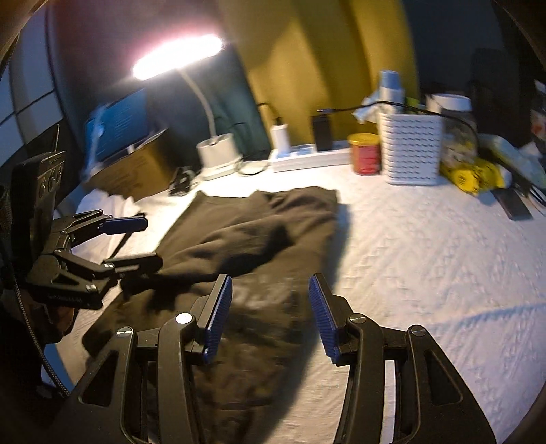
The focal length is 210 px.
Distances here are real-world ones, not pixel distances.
[request] dist the point at column 126, row 138 to the point at column 231, row 227?
[reply] Roughly 40.6cm in a straight line.
[request] Can you tell how far the point at column 385, row 188 is from the camera?
[reply] It's roughly 28.9cm from the lens.
[request] In terms of distance to the camera, which is greater: the point at column 334, row 102 or the point at column 126, row 138?
[reply] The point at column 126, row 138 is farther.
[request] Find which of the point at column 231, row 227 and the point at column 318, row 112 lies farther from the camera.
[reply] the point at column 318, row 112
[request] Estimate the distance between the camera and the point at column 379, row 181.
[reply] About 30.6cm.
[request] what is distance of the point at column 240, row 333 to the camera
[reply] Depth: 16.5cm.
[request] What's the 3D distance the point at column 240, row 333 to the point at column 379, row 181?
[reply] About 29.7cm apart.
